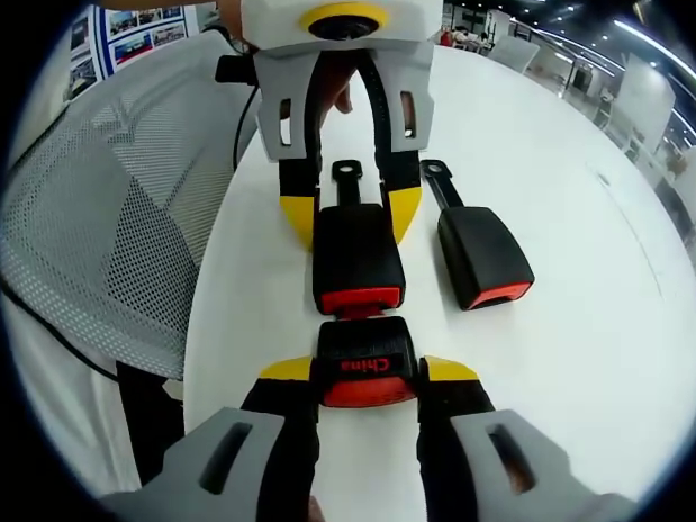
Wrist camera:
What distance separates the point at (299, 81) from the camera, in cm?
About 9.1 centimetres

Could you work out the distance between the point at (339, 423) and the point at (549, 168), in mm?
About 381 millimetres

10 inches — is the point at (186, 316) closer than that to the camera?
Yes

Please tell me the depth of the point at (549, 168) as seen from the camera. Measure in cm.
About 22.7 centimetres

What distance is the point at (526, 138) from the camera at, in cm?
About 26.3 centimetres

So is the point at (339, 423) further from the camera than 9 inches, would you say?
No

